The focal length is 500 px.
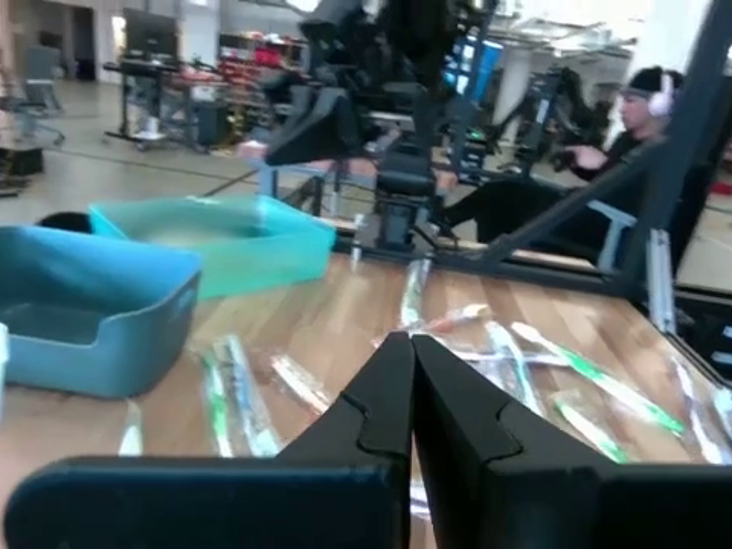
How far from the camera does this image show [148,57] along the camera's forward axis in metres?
4.72

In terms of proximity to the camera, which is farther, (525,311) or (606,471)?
(525,311)

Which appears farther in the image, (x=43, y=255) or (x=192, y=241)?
(x=192, y=241)

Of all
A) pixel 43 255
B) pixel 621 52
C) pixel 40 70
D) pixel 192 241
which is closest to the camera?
pixel 43 255

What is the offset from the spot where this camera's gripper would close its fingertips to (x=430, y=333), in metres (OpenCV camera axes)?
(0.063, 0.046, 0.443)

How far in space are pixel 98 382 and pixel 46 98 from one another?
534.5cm

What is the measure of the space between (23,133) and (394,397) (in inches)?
211.76

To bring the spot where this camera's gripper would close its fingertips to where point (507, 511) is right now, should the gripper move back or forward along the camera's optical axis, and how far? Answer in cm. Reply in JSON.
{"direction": "back", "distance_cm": 5.6}

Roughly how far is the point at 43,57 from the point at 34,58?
2.99 inches

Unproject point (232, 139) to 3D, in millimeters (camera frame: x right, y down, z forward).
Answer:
(-1372, -1387, 5078)

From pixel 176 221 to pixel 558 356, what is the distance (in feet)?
1.75

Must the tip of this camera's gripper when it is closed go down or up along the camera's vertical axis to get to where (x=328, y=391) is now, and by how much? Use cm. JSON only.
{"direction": "down", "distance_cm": 8.0}

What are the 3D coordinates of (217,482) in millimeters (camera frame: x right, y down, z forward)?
(-10, 15, 34)

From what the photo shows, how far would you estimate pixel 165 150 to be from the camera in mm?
5045

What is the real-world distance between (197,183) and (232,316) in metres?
4.11

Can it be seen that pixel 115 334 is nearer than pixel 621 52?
Yes

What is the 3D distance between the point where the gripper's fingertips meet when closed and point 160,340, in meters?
0.32

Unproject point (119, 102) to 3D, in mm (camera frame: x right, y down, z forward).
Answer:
(-2461, -1714, 4904)

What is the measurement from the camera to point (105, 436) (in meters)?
0.34

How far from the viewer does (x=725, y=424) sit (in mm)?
448

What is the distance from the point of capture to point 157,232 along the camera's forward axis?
0.68m

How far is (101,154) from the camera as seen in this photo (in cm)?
476.8

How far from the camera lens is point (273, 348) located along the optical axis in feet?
1.56

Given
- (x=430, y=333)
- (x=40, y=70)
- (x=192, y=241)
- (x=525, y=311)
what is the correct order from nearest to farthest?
(x=430, y=333) < (x=525, y=311) < (x=192, y=241) < (x=40, y=70)

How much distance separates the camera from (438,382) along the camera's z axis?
8.1 cm

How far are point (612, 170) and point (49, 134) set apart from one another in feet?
18.18

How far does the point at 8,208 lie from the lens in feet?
10.79
